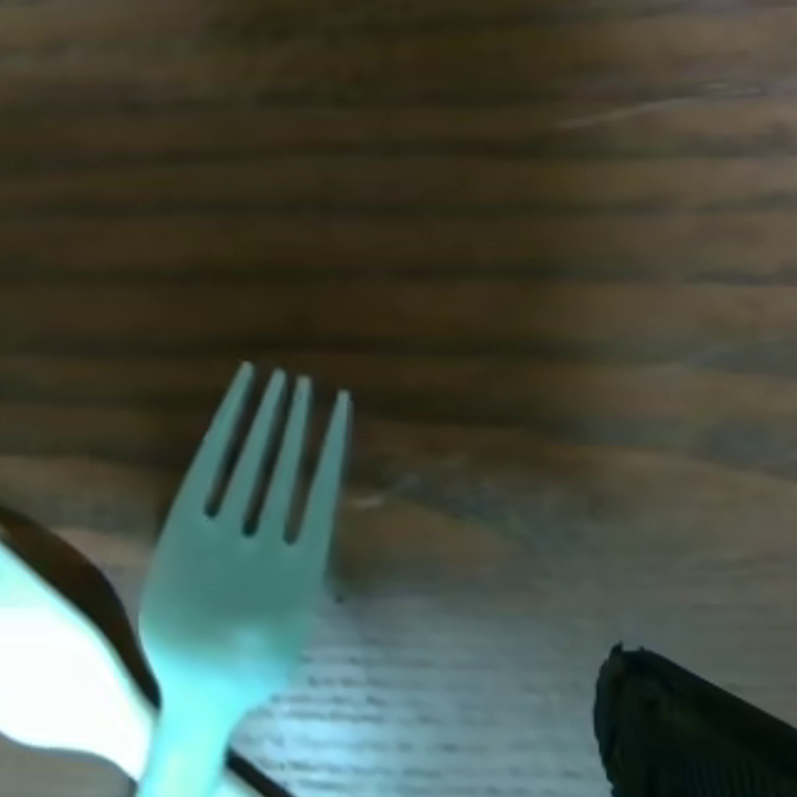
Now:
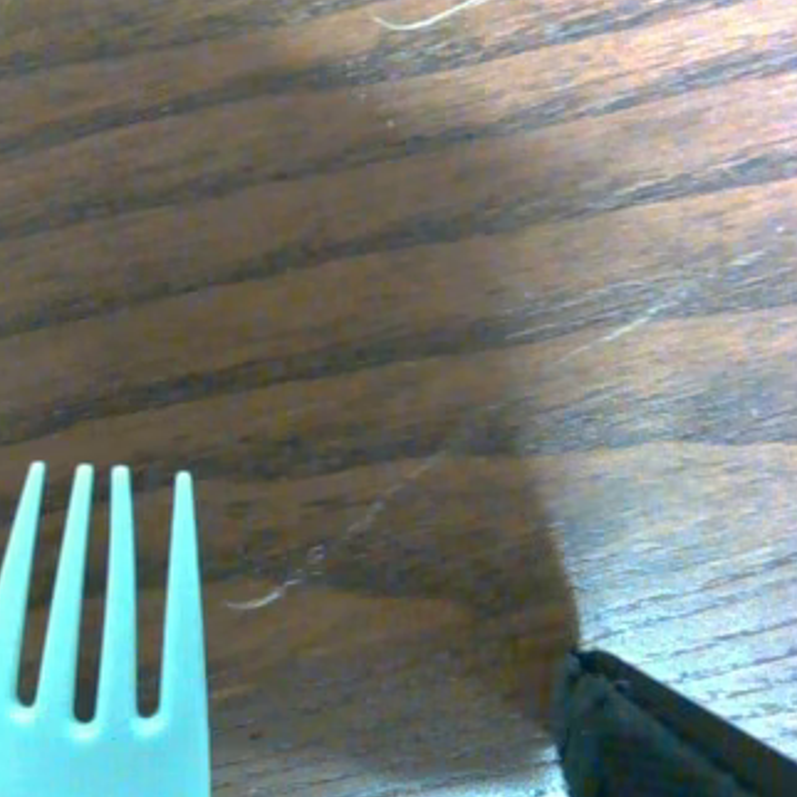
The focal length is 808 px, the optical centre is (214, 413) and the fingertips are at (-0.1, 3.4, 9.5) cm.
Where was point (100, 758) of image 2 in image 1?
[253, 561]
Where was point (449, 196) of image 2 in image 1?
[567, 250]
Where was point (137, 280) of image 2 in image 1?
[331, 261]
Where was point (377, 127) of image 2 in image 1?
[526, 191]
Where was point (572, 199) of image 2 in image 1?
[655, 270]
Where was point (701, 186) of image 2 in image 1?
[750, 281]
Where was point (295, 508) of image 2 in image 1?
[406, 444]
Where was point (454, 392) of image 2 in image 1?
[539, 387]
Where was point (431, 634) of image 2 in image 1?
[482, 554]
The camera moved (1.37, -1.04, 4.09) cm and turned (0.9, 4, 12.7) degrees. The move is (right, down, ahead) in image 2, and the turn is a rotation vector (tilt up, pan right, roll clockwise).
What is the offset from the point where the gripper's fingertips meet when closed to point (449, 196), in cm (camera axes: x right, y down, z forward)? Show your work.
In image 1: (567, 250)
Lens distortion: small
Corrected for the turn = (567, 250) rotated by (-0.9, -4, -12.7) degrees = (460, 202)
Shift in x = 460 - 449 = 11 px
Pixels from centre = 460 - 214 = 246 px
Depth = (focal length * move right - pixels from centre * move ahead) / shift = (808 * 1.37 - 246 * 4.09) / 11 = (1106.96 - 1006.14) / 11 = 100.82 / 11 = 9.2 cm
Right of the camera = (x - centre x) * depth / focal length = (449 - 214) * 9.2 / 808 = 2.7 cm
Down from the camera = (y - centre y) * depth / focal length = (196 - 413) * 9.2 / 808 = -2.5 cm
From the fingertips = (right, down, depth) - fingertips = (2.7, -2.5, 9.2) - (-0.1, 3.4, 9.5) = (2.8, -5.9, -0.3) cm
Would closing now pinch that exact spot? no
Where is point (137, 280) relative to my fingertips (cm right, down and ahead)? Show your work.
In image 1: (331, 261)
Lens distortion: small
Corrected for the turn = (331, 261) rotated by (-0.9, -4, -12.7) degrees = (240, 259)
Shift in x = 240 - 137 = 103 px
Pixels from centre = 240 - 214 = 26 px
Depth = (focal length * move right - pixels from centre * move ahead) / shift = (808 * 1.37 - 26 * 4.09) / 103 = (1106.96 - 106.34) / 103 = 1000.62 / 103 = 9.7 cm
Right of the camera = (x - centre x) * depth / focal length = (137 - 214) * 9.7 / 808 = -0.9 cm
Down from the camera = (y - centre y) * depth / focal length = (280 - 413) * 9.7 / 808 = -1.6 cm
From the fingertips = (right, down, depth) - fingertips = (-0.9, -1.6, 9.7) - (-0.1, 3.4, 9.5) = (-0.8, -5.0, 0.2) cm
Would closing now pinch that exact spot? no
